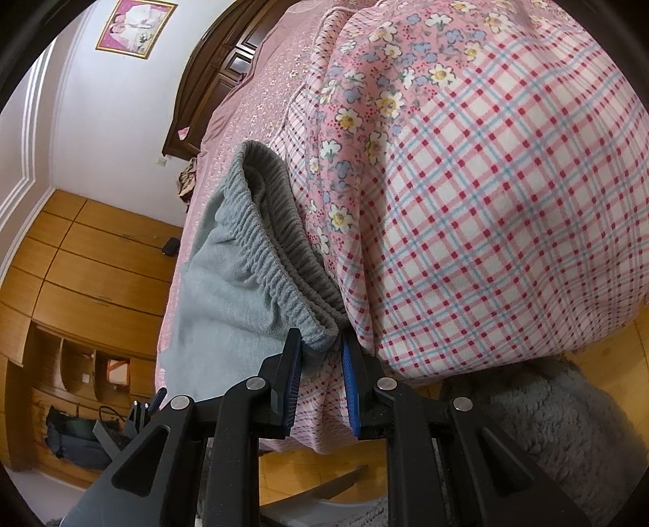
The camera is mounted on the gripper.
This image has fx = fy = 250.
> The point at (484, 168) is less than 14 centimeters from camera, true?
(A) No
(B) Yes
(B)
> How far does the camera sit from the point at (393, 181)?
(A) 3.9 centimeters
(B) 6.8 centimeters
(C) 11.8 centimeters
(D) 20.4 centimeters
(C)
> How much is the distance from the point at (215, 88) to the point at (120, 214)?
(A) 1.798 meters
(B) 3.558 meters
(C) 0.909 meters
(A)
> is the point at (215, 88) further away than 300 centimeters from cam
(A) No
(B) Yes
(A)
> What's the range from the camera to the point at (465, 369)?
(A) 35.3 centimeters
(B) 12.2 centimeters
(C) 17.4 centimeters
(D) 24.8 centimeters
(B)
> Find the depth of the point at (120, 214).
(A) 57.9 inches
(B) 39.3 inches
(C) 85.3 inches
(C)
